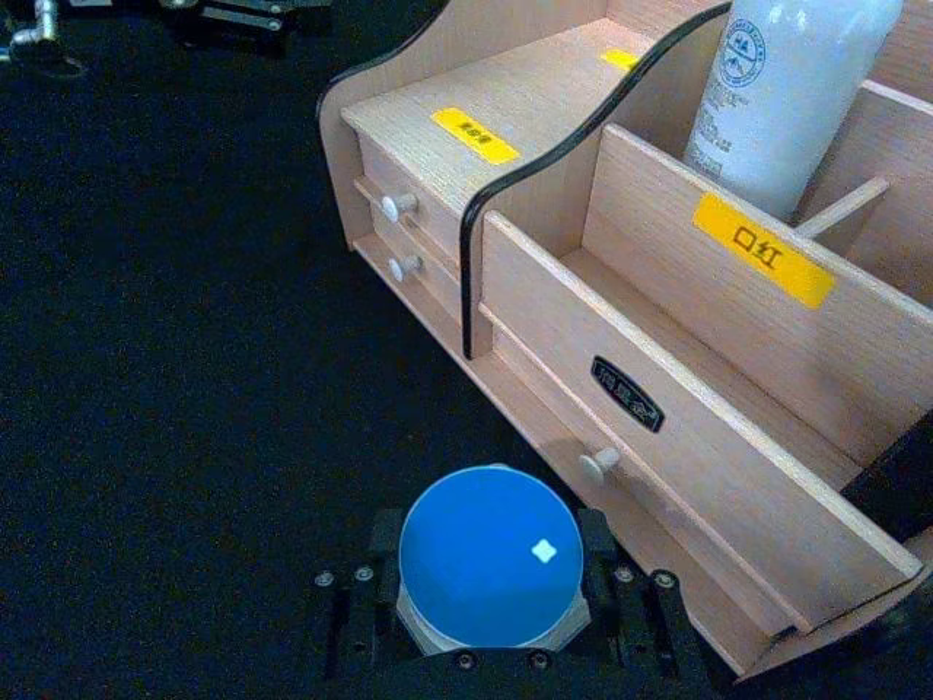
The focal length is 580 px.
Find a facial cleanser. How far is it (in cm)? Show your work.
Position in the image: (787, 88)
Edges: (718, 44), (846, 113)
Size in the image = sqrt((846 - 718)^2 + (113 - 44)^2) = 145 px
Physical size ≈ 4.5 cm
Distance from the camera = focal length * physical size / size in the image = 580 * 4.5 / 145 = 18.0 cm
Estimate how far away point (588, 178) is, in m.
0.23
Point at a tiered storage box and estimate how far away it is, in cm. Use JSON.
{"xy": [700, 423], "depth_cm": 16.1}
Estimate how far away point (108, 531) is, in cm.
22.6
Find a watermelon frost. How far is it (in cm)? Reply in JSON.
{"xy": [489, 557], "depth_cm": 15.1}
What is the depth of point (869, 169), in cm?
20.1
